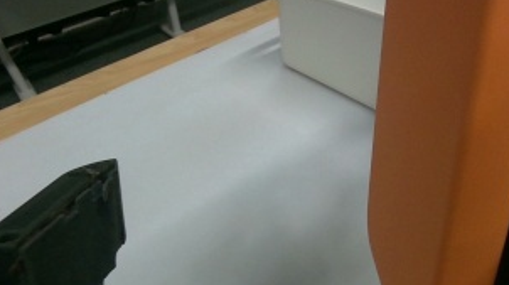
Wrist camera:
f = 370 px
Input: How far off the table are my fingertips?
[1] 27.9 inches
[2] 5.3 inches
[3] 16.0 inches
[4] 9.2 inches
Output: 2
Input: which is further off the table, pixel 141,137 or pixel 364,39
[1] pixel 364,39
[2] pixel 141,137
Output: 1
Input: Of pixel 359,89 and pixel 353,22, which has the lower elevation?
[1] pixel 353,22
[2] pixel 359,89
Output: 2
